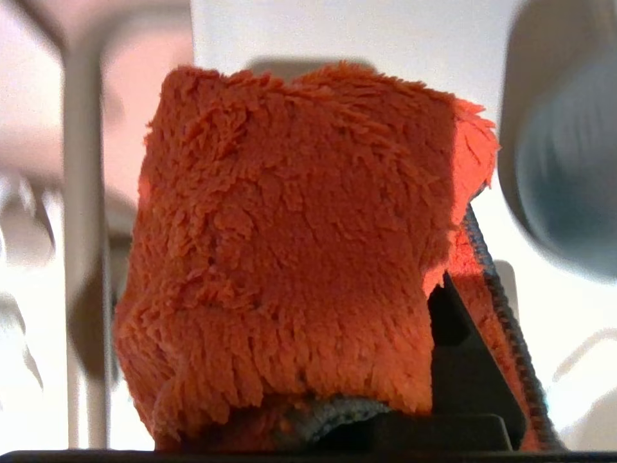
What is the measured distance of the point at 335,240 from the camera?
7.0 cm

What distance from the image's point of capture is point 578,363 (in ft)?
0.486

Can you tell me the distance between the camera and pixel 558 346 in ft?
0.489

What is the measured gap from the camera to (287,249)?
70 millimetres

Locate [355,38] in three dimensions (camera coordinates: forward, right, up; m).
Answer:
(0.150, 0.017, 0.069)

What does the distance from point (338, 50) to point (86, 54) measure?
3.37 inches

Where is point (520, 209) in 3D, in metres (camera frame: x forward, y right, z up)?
(0.158, 0.083, 0.008)

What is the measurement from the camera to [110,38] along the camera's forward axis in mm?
143

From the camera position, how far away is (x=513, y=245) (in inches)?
5.96

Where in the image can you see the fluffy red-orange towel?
(297, 256)

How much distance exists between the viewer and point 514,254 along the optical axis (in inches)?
5.92

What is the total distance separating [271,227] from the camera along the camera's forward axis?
7.1cm
